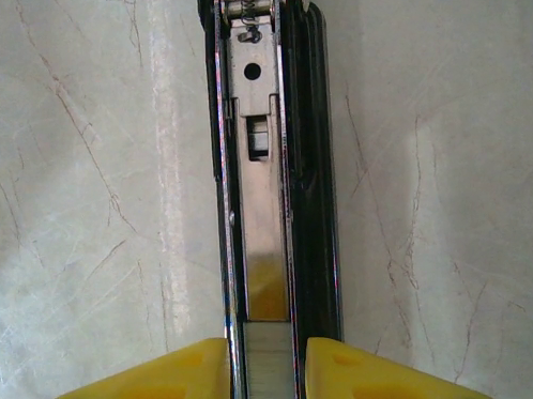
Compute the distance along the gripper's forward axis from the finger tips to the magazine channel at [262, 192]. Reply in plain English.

The magazine channel at [262, 192] lies ahead of the gripper tips, along the gripper axis, by 2.5 centimetres.

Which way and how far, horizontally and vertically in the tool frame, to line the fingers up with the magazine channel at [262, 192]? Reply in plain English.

Aligning the claw with the magazine channel at [262, 192] in gripper coordinates takes 0.1 centimetres left and 3.0 centimetres up.

